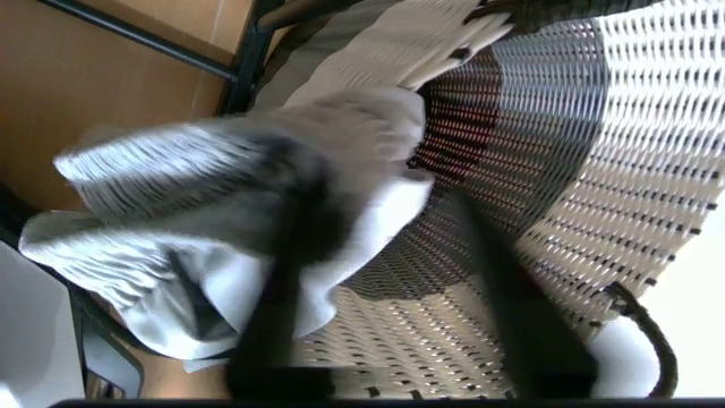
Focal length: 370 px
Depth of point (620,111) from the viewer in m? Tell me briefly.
0.475 m, roughly.

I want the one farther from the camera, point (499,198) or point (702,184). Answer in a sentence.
The more distant is point (499,198).

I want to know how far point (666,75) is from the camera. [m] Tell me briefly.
Roughly 0.417 m from the viewpoint.

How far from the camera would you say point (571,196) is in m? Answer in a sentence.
It's 0.483 m away.

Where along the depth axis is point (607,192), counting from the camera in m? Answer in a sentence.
The depth is 0.459 m.

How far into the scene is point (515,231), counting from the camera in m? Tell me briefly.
Close to 0.488 m.

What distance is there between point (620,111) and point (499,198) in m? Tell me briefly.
Best guess: 0.188 m.

